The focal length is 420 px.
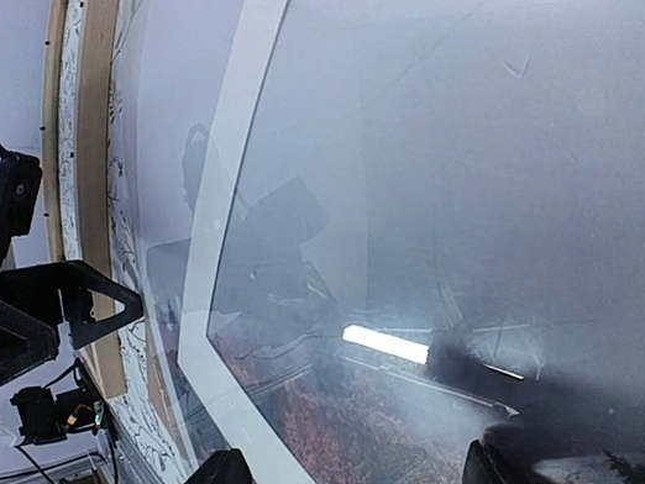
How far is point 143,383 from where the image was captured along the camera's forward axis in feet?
1.03

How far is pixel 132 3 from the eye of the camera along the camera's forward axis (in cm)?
23.2

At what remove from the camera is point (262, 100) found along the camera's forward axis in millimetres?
136

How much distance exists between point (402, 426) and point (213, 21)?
16.5 centimetres

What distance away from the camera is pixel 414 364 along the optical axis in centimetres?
10.4

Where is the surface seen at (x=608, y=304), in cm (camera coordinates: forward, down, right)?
(6.6, 1.2, 5.4)

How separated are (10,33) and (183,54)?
2.371 ft

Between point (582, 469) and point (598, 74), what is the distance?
8.3 cm

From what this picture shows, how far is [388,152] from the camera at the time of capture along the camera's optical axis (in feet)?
0.33

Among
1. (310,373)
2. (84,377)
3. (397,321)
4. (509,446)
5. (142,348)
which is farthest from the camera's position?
(84,377)

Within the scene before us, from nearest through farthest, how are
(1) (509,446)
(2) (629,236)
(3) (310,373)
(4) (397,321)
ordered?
(2) (629,236)
(1) (509,446)
(4) (397,321)
(3) (310,373)

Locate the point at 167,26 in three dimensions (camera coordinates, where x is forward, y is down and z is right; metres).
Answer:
(0.190, -0.112, -0.081)

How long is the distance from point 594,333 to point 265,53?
0.12 metres

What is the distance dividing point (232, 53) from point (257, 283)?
0.09 m

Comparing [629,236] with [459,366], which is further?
[459,366]

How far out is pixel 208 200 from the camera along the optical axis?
6.76 inches

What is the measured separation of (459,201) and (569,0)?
49 millimetres

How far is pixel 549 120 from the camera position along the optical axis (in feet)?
0.23

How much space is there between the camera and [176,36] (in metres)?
0.18

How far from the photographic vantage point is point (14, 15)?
0.57 m

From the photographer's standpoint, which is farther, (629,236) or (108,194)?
(108,194)

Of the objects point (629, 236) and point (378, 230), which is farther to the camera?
point (378, 230)

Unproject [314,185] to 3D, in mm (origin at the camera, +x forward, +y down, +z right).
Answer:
(122, -16, -2)
